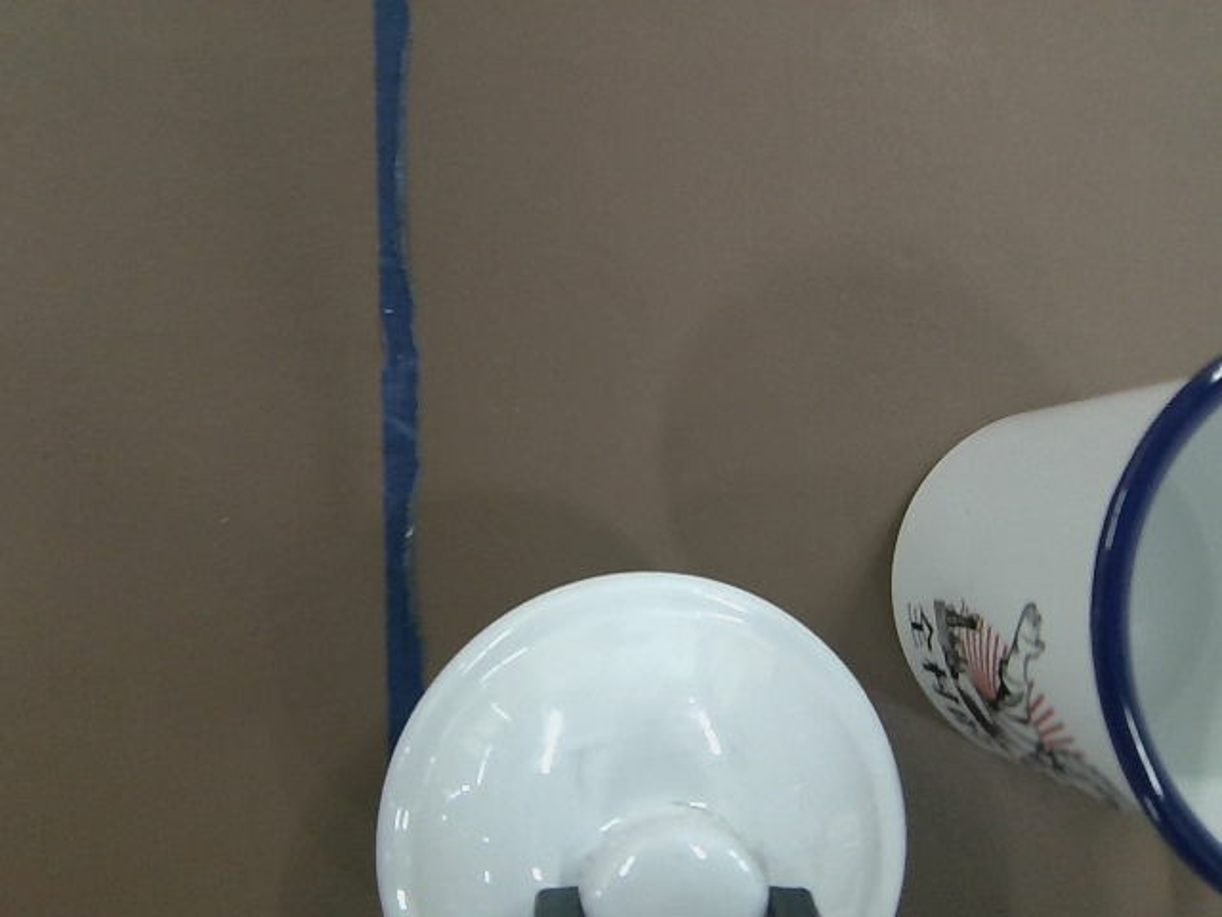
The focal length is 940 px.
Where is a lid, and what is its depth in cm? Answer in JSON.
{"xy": [646, 744], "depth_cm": 16.6}
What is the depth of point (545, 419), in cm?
23.3
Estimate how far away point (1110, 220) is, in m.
0.254
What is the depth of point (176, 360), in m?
0.226
